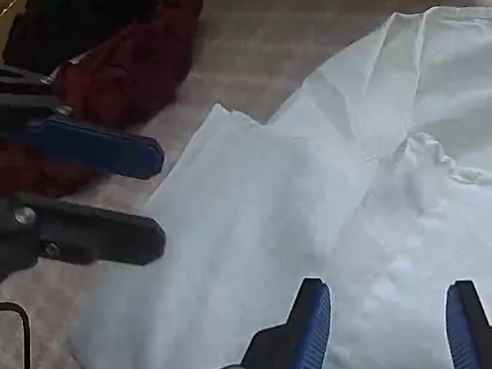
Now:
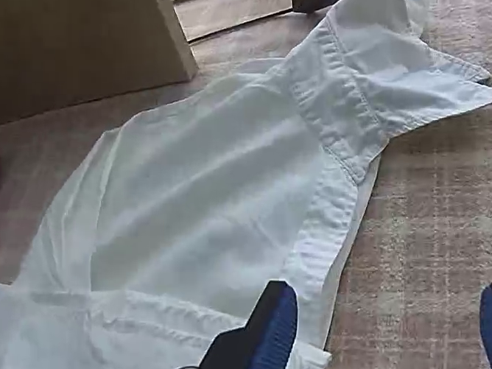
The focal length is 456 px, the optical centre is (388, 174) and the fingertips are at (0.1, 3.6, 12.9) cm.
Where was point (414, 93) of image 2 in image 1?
out of view
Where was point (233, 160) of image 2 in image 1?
out of view
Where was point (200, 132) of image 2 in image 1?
out of view
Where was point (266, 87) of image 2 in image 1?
out of view
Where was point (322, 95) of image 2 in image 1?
out of view
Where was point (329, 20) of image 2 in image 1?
out of view
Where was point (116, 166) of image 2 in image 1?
[425, 47]
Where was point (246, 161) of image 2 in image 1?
out of view
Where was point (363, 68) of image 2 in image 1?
out of view
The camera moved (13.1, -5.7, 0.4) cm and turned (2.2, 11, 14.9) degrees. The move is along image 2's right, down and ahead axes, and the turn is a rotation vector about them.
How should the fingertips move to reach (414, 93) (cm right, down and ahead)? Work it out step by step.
In image 1: out of view, so can't triangulate
Estimated depth ≈ 25.8 cm
Right of the camera = (x − centre x) × depth ÷ focal length = (414 − 388) × 25.8 ÷ 456 = 1.5 cm
Down from the camera = (y − centre y) × depth ÷ focal length = (93 − 174) × 25.8 ÷ 456 = -4.6 cm
Offset = (right, down, depth) − fingertips = (1.5, -4.6, 25.8) − (0.1, 3.6, 12.9) = (1.4, -8.2, 12.9) cm
Between the fingers? no
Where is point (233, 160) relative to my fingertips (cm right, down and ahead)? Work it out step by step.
In image 1: out of view, so can't triangulate
Estimated depth ≈ 25.5 cm
Right of the camera ≈ -9.1 cm
Down from the camera ≈ -0.9 cm
Offset = (right, down, depth) − fingertips = (-9.1, -0.9, 25.5) − (0.1, 3.6, 12.9) = (-9.2, -4.5, 12.6) cm
Between the fingers? no
